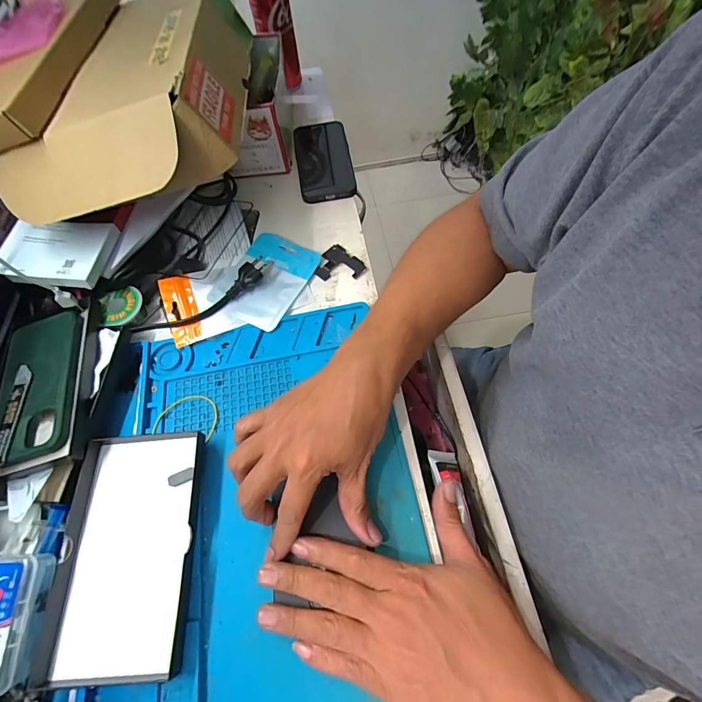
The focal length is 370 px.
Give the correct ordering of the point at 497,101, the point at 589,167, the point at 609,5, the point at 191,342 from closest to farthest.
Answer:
the point at 589,167 → the point at 191,342 → the point at 609,5 → the point at 497,101

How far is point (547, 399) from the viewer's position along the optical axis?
0.301 metres

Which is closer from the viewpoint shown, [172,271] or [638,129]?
[638,129]

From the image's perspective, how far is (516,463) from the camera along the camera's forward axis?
317 millimetres

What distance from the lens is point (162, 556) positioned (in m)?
0.312

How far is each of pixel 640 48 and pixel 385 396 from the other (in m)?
0.960

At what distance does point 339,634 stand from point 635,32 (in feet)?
3.670

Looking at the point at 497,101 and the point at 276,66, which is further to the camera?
the point at 497,101

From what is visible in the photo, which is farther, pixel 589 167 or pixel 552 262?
pixel 552 262

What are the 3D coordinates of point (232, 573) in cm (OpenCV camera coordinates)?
(-9.7, 18.2, 30.2)

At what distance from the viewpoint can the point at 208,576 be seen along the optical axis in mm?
302

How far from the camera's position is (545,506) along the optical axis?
0.963 ft

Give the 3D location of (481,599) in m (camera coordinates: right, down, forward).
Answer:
(0.088, 0.169, 0.251)

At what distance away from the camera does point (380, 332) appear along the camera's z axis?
30.8 centimetres

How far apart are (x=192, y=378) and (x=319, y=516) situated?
194 millimetres

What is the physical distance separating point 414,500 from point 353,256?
279mm

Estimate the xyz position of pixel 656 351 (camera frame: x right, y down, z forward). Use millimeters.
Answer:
(168, 0, 203)

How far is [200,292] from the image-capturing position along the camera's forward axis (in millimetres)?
421

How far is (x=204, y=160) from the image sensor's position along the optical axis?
0.343 metres

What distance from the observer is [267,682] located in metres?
0.270

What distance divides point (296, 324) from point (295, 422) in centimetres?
15.0

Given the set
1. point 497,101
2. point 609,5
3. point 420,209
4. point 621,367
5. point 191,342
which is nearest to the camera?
point 621,367

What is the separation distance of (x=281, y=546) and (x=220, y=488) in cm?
8.2
